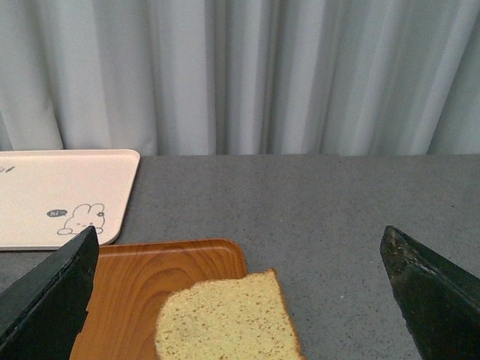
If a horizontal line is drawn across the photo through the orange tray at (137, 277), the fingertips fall above it.
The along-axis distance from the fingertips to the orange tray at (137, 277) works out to 8.8 in.
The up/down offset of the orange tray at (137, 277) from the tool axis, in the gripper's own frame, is 11.0 in down.
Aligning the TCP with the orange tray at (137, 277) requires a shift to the left.
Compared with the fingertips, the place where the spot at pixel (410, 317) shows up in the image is lower.
